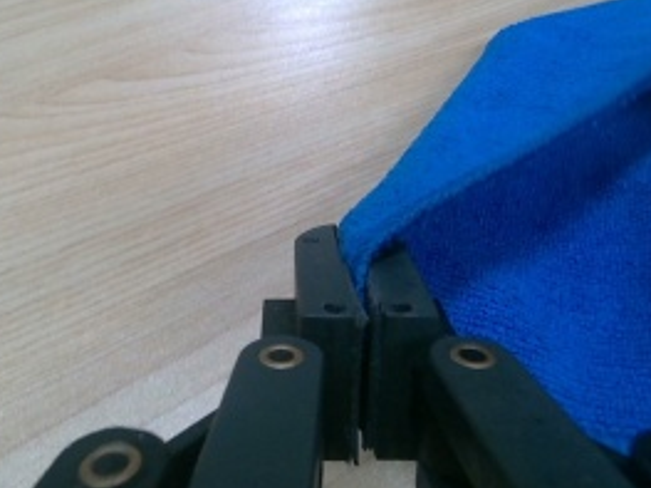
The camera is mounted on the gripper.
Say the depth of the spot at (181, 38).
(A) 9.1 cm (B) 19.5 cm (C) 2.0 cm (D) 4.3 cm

B

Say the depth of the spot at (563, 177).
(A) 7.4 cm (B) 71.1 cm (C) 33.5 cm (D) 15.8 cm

D

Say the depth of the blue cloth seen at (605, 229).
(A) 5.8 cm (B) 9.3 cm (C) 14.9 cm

C

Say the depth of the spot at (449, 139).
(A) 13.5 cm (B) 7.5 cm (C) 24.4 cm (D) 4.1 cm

A

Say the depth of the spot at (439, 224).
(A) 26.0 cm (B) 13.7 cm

B

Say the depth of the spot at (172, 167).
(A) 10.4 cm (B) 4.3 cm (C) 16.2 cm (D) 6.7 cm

C

